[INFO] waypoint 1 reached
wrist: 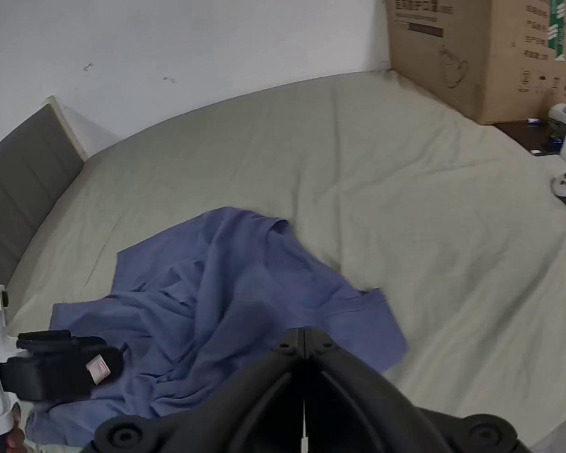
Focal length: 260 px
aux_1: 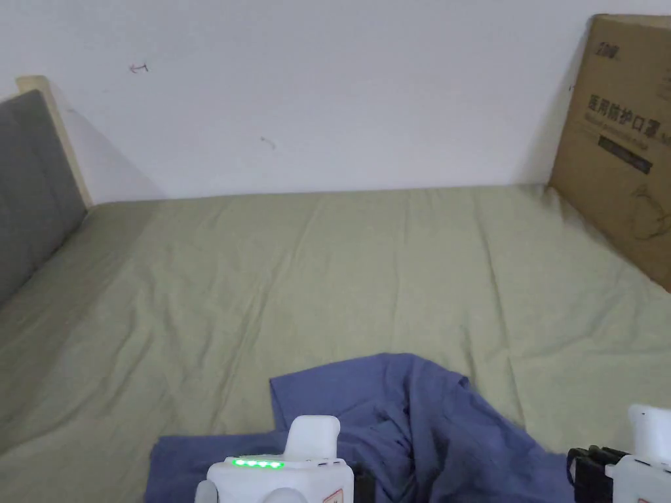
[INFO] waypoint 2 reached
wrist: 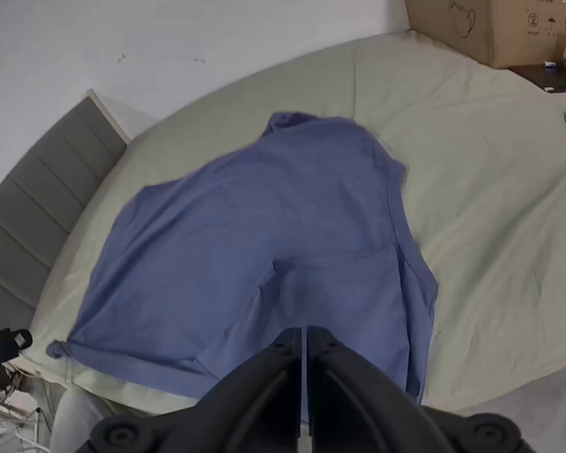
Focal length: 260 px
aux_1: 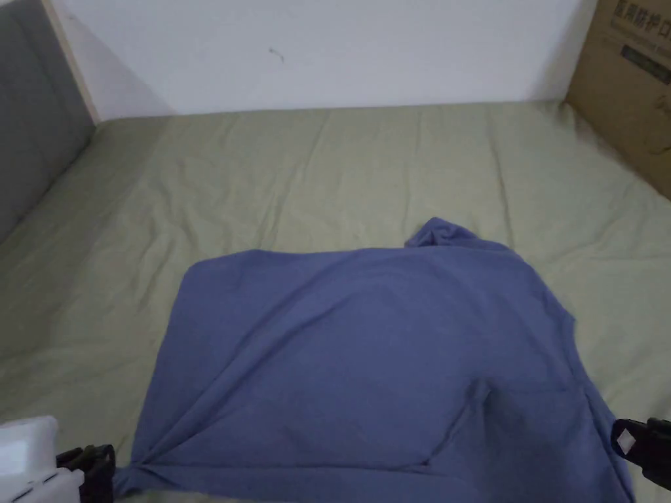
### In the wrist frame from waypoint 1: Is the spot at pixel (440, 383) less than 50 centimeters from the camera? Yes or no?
yes

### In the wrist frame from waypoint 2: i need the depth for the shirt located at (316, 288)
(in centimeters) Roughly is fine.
Somewhere near 27 centimeters.

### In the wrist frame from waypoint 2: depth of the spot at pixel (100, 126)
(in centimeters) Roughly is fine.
Roughly 102 centimeters.

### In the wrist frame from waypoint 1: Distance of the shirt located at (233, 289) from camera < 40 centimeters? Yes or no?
yes

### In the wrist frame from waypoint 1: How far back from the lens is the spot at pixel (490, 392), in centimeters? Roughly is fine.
About 17 centimeters from the camera.

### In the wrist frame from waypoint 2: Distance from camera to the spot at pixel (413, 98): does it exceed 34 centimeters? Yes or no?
yes

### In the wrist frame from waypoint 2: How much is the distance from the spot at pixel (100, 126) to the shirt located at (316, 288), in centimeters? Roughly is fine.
Somewhere around 133 centimeters.

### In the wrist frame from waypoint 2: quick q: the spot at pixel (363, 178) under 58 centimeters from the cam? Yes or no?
yes

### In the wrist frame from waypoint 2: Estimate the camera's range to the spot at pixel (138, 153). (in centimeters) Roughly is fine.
I'd estimate 94 centimeters.

